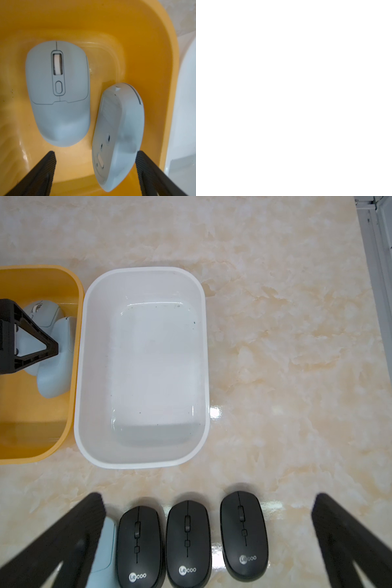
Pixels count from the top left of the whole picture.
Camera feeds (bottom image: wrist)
> Tell me the end-effector-frame translation to the black mice at pixel (188, 543).
(a) left by 2.6 centimeters, down by 19.6 centimeters, forward by 9.8 centimeters
(b) left by 2.6 centimeters, up by 19.6 centimeters, forward by 9.8 centimeters
(c) right by 2.6 centimeters, down by 19.6 centimeters, forward by 9.8 centimeters
(d) right by 2.6 centimeters, up by 19.6 centimeters, forward by 9.8 centimeters
(a) left by 2.6 centimeters, down by 19.6 centimeters, forward by 9.8 centimeters
> Does the end effector need a leftward or rightward shift to align with the white box at pixel (146, 464)?
(a) right
(b) left
(b) left
> What's the forward offset of the white box at pixel (146, 464) from the fingertips along the tool axis?
(a) 1.7 centimeters
(b) 3.3 centimeters
(c) 12.5 centimeters
(d) 6.5 centimeters
(c) 12.5 centimeters
